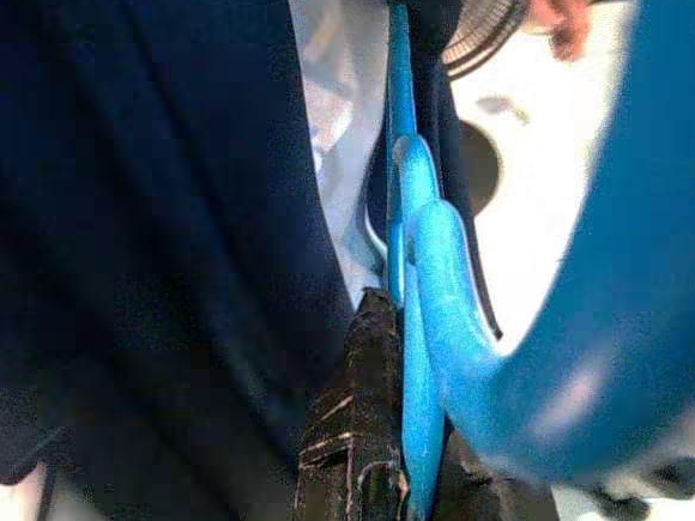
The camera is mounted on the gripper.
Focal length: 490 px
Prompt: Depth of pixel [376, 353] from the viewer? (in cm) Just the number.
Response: 7.5

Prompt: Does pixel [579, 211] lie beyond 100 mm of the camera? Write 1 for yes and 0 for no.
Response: 0

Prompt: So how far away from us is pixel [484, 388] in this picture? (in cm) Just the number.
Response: 5.1

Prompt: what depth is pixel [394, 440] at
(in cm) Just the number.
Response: 6.4

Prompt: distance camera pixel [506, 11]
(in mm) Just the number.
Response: 591

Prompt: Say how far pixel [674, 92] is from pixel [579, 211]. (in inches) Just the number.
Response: 0.5

